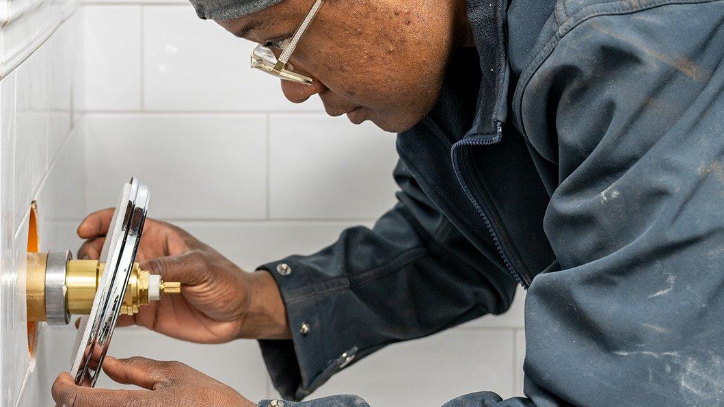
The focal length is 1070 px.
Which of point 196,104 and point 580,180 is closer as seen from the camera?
point 580,180

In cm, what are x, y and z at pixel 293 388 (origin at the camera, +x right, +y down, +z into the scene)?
(-8, 22, 128)

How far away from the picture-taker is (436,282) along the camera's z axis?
1278 millimetres

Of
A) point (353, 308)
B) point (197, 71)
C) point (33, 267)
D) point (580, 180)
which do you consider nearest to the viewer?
point (580, 180)

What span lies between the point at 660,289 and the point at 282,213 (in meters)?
0.89

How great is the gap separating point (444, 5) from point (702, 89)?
252mm

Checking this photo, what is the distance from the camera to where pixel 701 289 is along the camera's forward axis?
0.70 m

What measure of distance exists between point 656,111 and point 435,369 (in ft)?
3.07

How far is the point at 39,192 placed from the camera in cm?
96

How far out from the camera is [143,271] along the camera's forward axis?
0.99 m

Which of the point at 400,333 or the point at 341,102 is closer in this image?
the point at 341,102

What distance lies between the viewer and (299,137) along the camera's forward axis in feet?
4.98

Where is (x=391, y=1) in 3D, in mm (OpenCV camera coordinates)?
(23, -162, 863)

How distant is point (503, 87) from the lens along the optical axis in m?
0.84

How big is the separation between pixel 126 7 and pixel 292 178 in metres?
0.33

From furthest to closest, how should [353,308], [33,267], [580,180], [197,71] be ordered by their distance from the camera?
1. [197,71]
2. [353,308]
3. [33,267]
4. [580,180]

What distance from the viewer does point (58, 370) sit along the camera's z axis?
4.20 feet

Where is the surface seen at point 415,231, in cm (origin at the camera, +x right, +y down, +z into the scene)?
(6, 3, 128)

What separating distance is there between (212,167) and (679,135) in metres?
0.91

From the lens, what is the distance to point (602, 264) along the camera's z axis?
0.71 meters

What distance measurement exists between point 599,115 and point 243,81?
83 centimetres

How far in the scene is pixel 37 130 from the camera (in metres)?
0.92
